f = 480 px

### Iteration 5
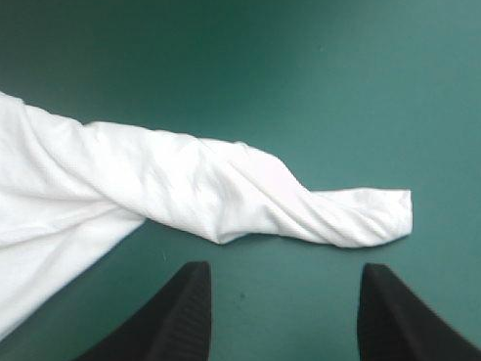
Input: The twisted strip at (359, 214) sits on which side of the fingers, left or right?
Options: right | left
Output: right

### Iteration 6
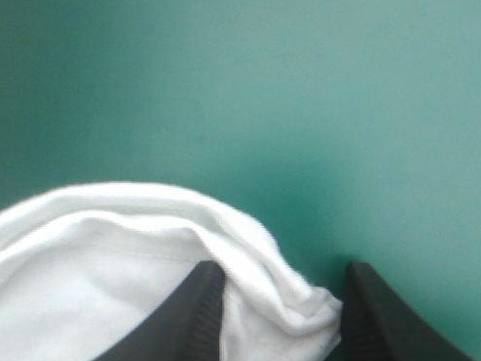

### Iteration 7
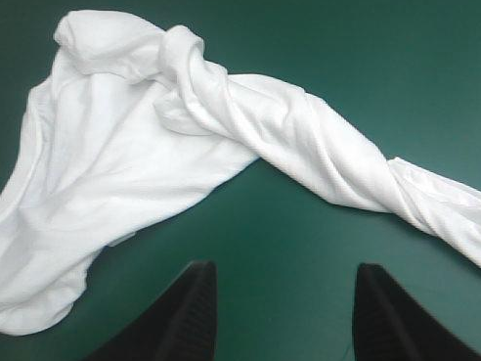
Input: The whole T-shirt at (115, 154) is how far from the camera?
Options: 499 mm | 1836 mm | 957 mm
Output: 499 mm

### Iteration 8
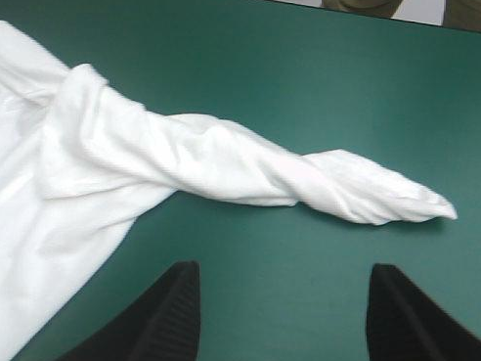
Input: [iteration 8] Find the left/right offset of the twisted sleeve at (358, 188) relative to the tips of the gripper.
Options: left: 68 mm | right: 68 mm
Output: right: 68 mm

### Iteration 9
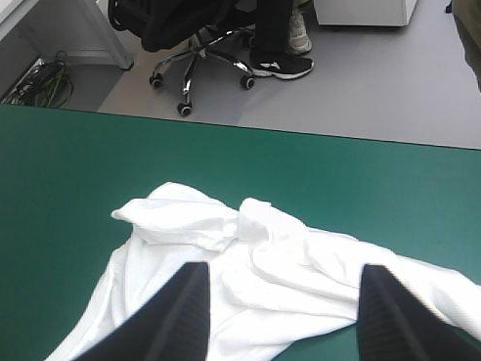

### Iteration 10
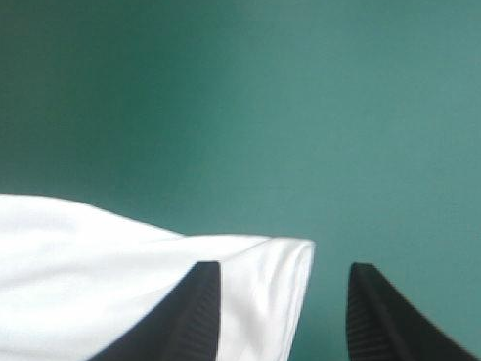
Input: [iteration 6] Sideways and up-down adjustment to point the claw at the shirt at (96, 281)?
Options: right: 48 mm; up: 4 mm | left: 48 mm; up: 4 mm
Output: left: 48 mm; up: 4 mm
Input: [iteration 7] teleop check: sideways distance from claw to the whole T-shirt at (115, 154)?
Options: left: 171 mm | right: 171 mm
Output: left: 171 mm
